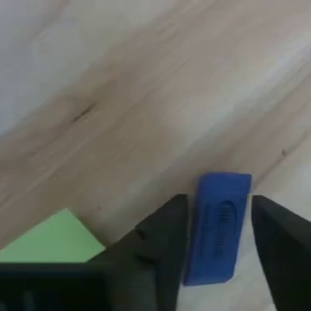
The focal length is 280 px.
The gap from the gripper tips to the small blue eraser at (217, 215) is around 1cm.
